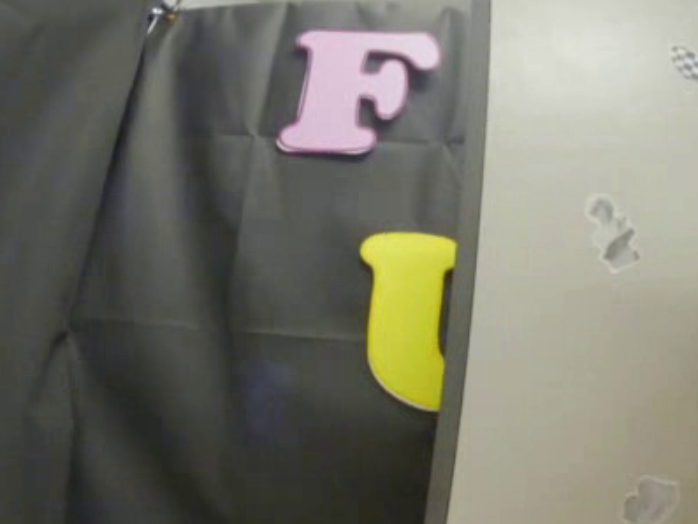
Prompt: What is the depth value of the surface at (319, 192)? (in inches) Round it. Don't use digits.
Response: thirty-eight inches

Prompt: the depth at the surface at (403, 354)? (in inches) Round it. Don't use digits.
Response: thirty-four inches

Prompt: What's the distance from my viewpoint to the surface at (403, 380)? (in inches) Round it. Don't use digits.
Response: thirty-four inches

